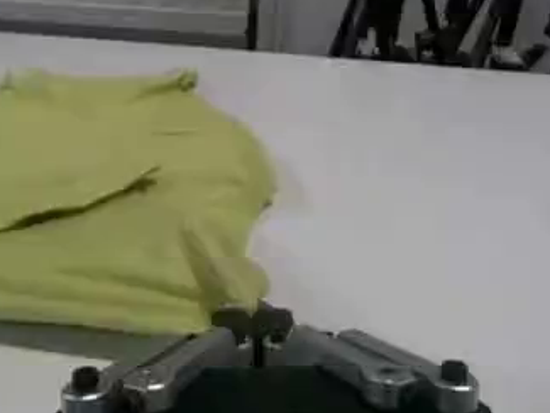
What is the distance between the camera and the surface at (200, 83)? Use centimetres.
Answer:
The depth is 52 cm.
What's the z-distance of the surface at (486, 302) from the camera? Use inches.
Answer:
It's roughly 11 in from the lens.
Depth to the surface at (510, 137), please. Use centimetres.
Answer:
The surface at (510, 137) sits about 45 cm away.
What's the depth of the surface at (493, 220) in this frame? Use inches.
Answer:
13 in, roughly.
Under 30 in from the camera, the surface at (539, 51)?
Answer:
No
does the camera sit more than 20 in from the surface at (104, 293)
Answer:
No
